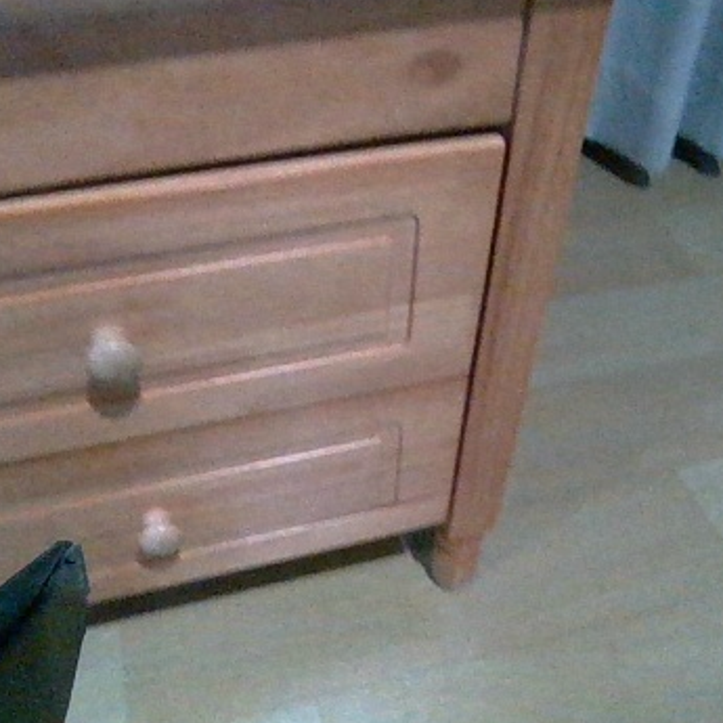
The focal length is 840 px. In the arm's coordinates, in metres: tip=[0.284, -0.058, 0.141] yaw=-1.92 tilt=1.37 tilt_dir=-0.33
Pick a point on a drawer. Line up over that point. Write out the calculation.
Drawer: pixel (101, 346)
Going straight down, the gripper lands: below the picture
Gap right in the picture ~ -0.128 m
Gap up in the picture ~ 0.232 m
Picture right, in the arm's axes = (cos(yaw), sin(yaw)) = (cos(-1.92), sin(-1.92)) = (-0.342, -0.940)
Picture up, in the arm's axes = (-sin(yaw), cos(yaw)) = (0.940, -0.342)
Move = gap right * picture right + gap up * picture up = -0.128 * (-0.342, -0.940) + 0.232 * (0.940, -0.342) = (0.262, 0.041) m
New position = tip + move = (0.284, -0.058) + (0.262, 0.041) = (0.546, -0.017) m
Distance to move = sqrt(0.262**2 + 0.041**2) = 0.265 m
Lined up already (within 0.02 m)? 0.265 >= 0.02, so no
